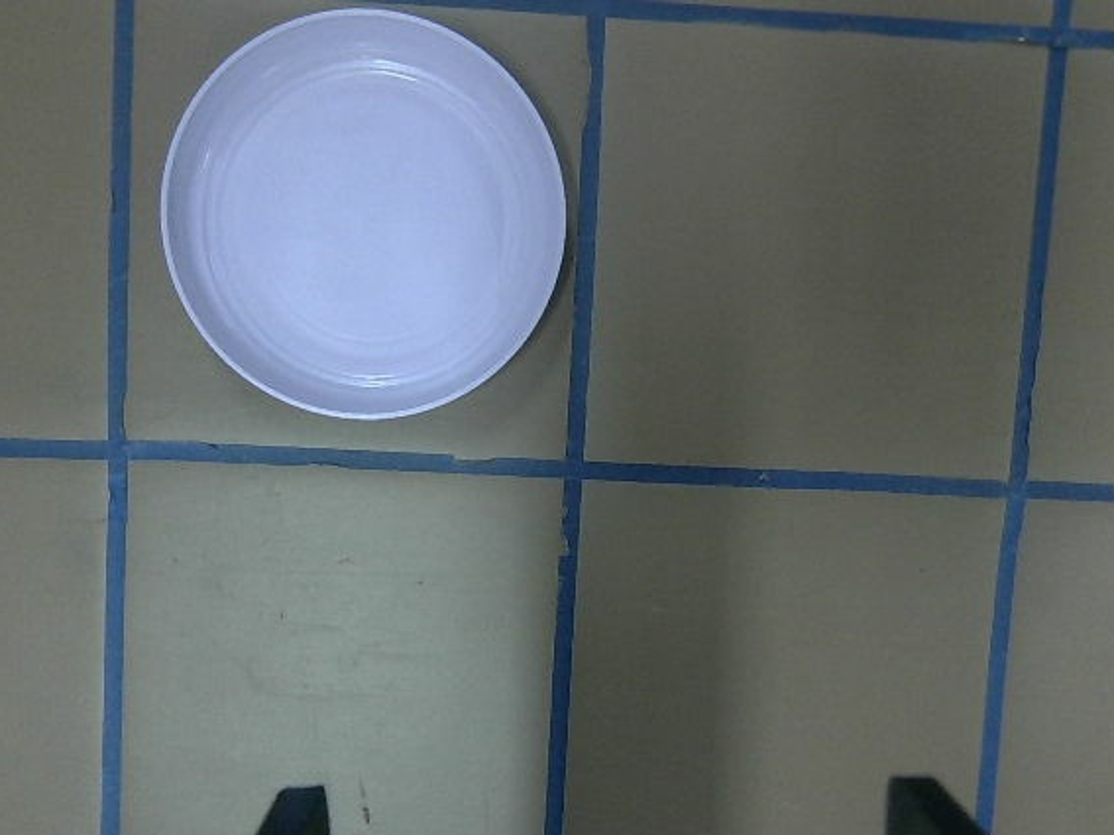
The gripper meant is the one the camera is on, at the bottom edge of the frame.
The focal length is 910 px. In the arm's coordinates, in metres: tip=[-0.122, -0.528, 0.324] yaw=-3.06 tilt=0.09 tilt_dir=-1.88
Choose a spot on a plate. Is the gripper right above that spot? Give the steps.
Plate: at (362, 197)
Where the gripper would land: (539, 562)
Offset right in the image ≈ -0.088 m
Offset up in the image ≈ 0.194 m
Image right, in the arm's axes = (cos(yaw), sin(yaw)) = (cos(-3.06), sin(-3.06)) = (-0.997, -0.082)
Image up, in the arm's axes = (-sin(yaw), cos(yaw)) = (0.082, -0.997)
Move = offset right · image right + offset up · image up = -0.088 · (-0.997, -0.082) + 0.194 · (0.082, -0.997) = (0.104, -0.186) m
New position = tip + move = (-0.122, -0.528) + (0.104, -0.186) = (-0.018, -0.714) m
Distance to move = √(0.104² + (-0.186)²) = 0.213 m
Lined up (within 0.02 m)? 0.213 ≥ 0.02, so no
